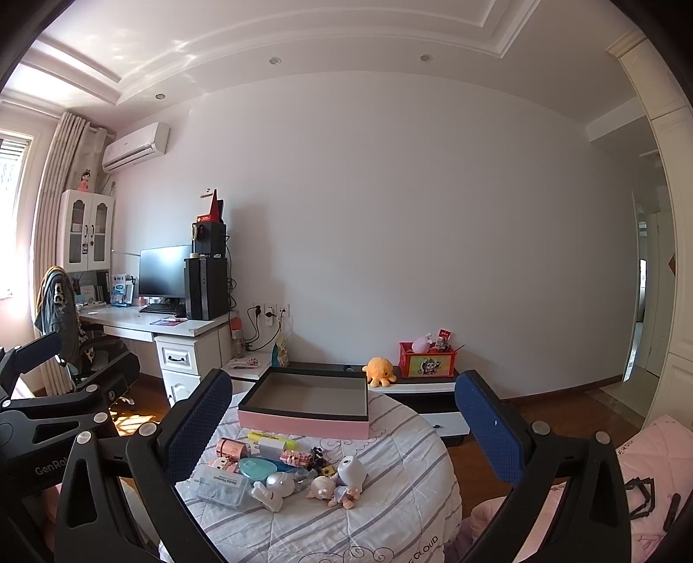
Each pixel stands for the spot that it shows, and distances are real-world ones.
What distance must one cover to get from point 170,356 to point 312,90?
2.027 m

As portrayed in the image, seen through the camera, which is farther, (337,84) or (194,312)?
(337,84)

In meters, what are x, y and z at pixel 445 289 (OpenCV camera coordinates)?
(0.676, -0.046, 1.641)

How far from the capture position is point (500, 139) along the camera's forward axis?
150.1 centimetres

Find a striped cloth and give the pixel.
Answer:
(390,520)

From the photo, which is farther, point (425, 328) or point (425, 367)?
point (425, 328)

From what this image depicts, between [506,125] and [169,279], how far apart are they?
2780 mm

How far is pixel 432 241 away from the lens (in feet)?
5.313

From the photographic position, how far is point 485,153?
1.528 metres

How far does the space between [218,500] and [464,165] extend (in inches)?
80.53

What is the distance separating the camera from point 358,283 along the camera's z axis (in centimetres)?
166.8

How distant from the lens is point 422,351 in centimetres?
151.5

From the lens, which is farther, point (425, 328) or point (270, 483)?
point (425, 328)

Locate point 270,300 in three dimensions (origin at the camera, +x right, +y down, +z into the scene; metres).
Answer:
(-0.464, 0.024, 1.707)

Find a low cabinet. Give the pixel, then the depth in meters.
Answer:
(425, 390), 1.333 meters

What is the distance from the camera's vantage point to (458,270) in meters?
1.625

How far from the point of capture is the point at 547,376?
1646 mm

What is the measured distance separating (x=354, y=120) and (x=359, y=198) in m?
0.606

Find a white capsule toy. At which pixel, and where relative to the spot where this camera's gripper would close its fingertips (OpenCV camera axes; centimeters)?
(351, 470), offset (1.4, 23.0, 21.8)

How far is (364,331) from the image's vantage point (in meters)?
1.693
